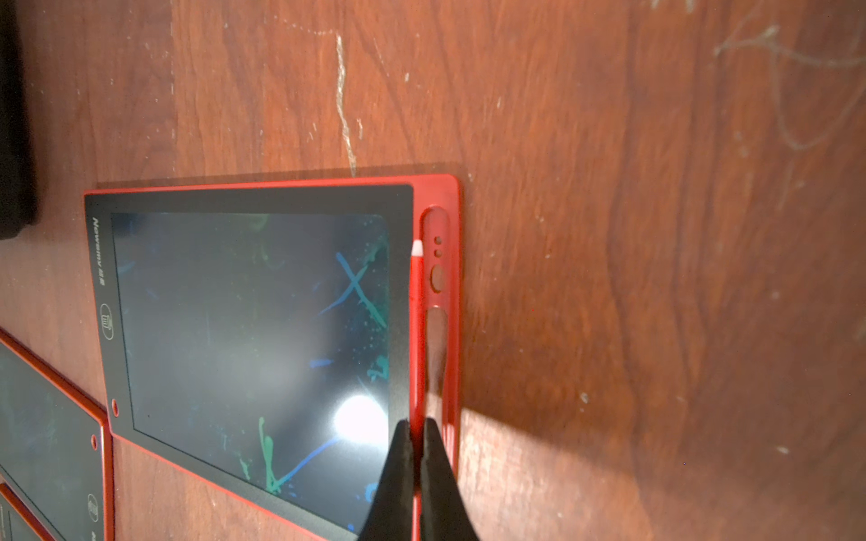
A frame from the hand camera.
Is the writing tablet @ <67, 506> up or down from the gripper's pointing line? Down
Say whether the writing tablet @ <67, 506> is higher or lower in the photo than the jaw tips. Lower
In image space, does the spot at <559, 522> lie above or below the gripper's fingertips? Below
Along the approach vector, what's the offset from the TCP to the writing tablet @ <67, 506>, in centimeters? 6.6 centimeters
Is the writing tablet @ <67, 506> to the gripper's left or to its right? Left
